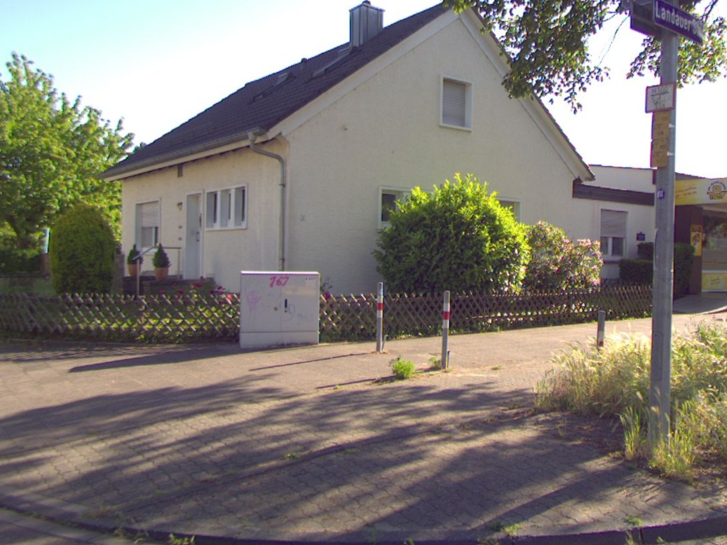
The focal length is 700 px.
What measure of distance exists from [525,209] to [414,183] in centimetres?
359

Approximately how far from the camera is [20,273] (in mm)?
20496

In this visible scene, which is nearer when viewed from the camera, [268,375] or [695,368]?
[695,368]

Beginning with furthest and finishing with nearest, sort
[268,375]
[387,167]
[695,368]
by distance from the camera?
[387,167] > [268,375] > [695,368]

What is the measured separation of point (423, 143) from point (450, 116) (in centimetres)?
118

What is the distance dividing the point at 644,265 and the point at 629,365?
12.4m

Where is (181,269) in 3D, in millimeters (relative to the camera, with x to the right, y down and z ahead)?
(-4547, -79, 17917)

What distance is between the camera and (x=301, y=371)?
8186mm

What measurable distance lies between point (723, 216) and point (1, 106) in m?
23.5

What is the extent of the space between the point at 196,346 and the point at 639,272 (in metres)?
12.6

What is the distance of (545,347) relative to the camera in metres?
10.3

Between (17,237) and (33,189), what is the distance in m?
3.40

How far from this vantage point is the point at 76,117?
2800cm

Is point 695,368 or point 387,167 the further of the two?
point 387,167

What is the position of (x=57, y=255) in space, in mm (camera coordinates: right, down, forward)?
(-5458, -305, 12890)

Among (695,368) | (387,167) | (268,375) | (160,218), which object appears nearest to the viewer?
(695,368)

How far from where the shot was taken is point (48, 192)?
79.0 ft

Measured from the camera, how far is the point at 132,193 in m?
21.3

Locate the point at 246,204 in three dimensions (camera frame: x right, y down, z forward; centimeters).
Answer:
(-242, -136, 1472)

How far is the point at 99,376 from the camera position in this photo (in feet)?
27.4

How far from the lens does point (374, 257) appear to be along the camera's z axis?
14.4m

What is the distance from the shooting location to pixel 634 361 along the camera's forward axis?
6537 millimetres

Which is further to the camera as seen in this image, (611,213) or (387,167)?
(611,213)
